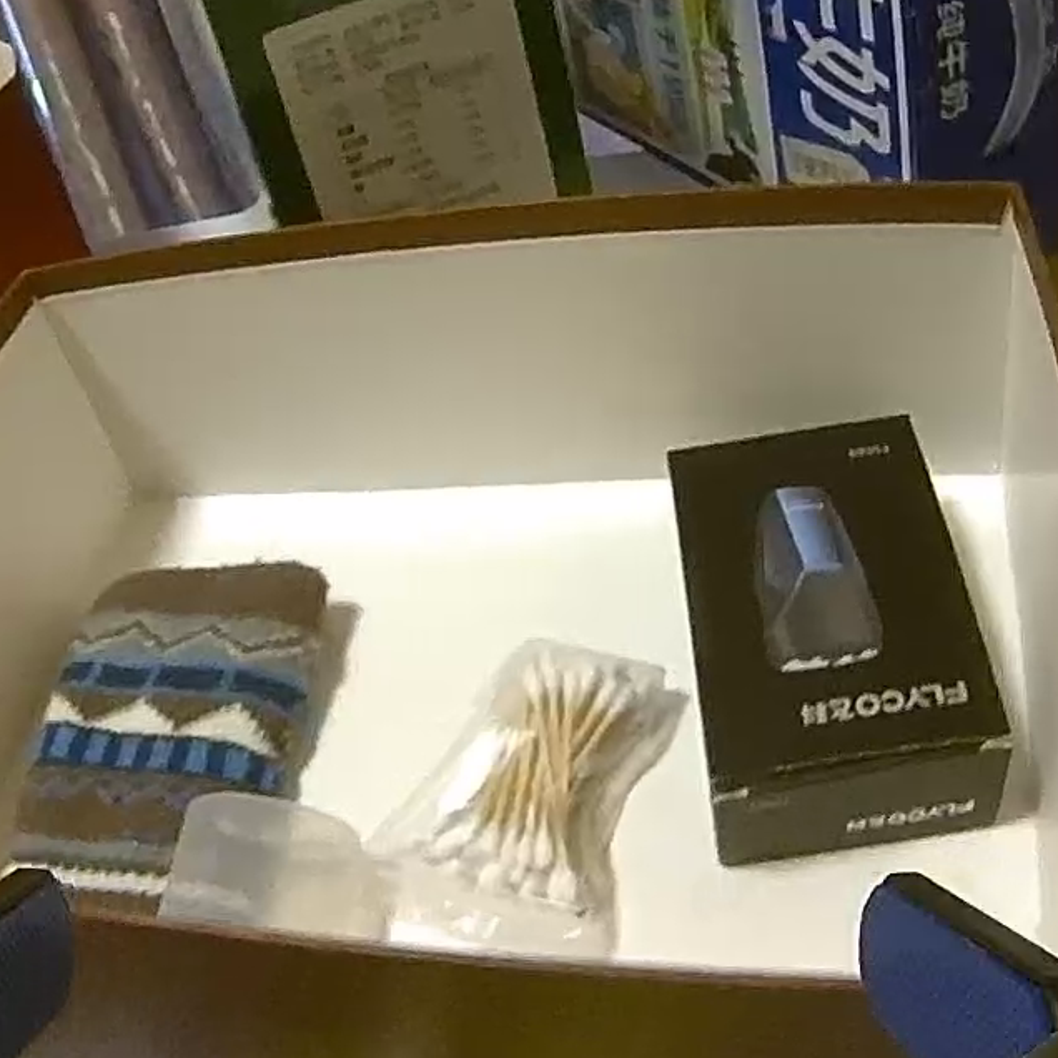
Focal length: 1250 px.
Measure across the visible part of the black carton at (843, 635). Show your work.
Real size: about 7.7 cm
Opposite edges: (696, 658), (976, 615)
Apparent size = sqrt((976 - 696)^2 + (658 - 615)^2) = 283 px
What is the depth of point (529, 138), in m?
0.462
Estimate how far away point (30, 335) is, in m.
0.427
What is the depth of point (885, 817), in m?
0.311
